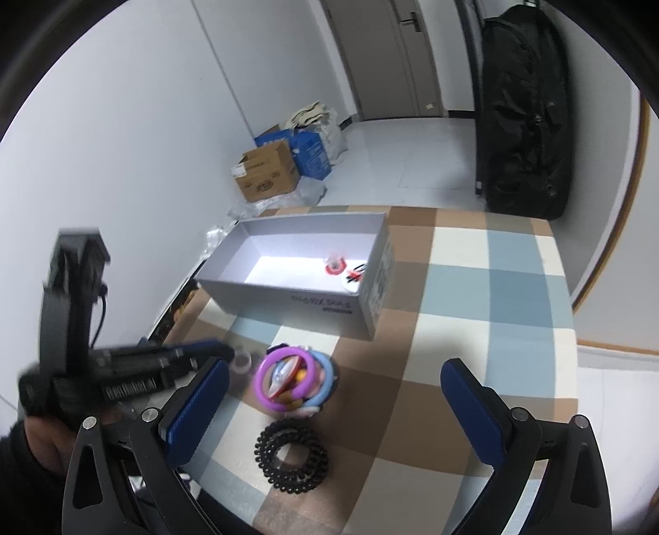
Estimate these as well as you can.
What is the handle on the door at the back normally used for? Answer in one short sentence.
It is used to open and close the door.
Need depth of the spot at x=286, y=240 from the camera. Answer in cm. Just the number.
29.0
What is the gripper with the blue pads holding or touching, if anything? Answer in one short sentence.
The gripper is open and isn't holding anything.
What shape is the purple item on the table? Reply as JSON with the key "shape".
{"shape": "ring"}
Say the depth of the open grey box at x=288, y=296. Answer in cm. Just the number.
19.5
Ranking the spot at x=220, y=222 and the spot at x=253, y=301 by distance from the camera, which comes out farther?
spot at x=220, y=222
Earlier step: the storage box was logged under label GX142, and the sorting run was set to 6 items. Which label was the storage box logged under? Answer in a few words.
Label GX142
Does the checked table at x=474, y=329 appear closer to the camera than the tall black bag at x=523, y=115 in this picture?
yep
